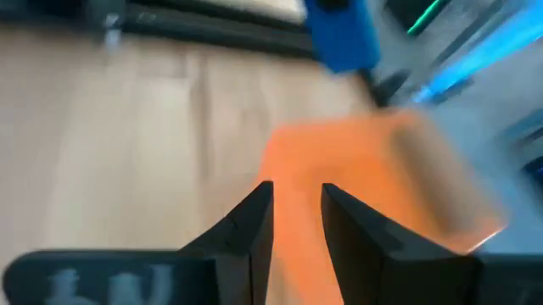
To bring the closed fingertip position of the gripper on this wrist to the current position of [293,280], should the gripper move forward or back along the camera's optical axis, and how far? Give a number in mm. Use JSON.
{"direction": "forward", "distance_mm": 92}

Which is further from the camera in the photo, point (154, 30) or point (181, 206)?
point (154, 30)

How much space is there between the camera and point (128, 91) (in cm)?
23.5

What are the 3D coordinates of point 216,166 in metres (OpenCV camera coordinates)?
(-0.045, 0.012, 0.229)

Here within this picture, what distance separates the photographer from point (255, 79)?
30.6 centimetres

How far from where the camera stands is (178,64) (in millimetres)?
274

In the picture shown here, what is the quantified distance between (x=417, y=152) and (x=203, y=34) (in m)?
0.271

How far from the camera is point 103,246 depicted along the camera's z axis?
16.9 cm

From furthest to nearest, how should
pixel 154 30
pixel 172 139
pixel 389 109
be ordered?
1. pixel 389 109
2. pixel 154 30
3. pixel 172 139

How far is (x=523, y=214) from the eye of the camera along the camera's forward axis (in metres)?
1.799

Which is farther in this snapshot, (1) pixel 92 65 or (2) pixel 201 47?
(2) pixel 201 47

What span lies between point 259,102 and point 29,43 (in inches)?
7.89

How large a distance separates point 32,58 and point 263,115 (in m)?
0.197

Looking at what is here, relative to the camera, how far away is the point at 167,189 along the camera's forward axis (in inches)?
7.98

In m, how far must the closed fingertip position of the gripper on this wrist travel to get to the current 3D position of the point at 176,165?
0.136

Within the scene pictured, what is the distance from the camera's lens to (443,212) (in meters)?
0.292

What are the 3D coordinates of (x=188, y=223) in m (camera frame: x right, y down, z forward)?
(-0.058, 0.051, 0.196)

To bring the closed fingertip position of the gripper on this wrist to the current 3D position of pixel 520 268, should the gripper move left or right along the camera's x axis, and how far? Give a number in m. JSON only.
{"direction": "right", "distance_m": 0.021}

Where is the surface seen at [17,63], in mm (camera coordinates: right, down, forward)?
(-195, -68, 211)

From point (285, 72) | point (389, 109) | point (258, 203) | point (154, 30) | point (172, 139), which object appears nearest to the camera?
point (258, 203)

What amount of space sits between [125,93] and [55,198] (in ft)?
0.330

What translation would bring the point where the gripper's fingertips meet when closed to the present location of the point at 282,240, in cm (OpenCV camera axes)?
(-0.2, 4.9, 10.3)

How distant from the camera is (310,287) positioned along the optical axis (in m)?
0.201

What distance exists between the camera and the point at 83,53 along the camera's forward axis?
0.783 feet

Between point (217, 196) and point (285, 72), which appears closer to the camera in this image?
point (217, 196)

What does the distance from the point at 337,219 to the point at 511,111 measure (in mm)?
3203
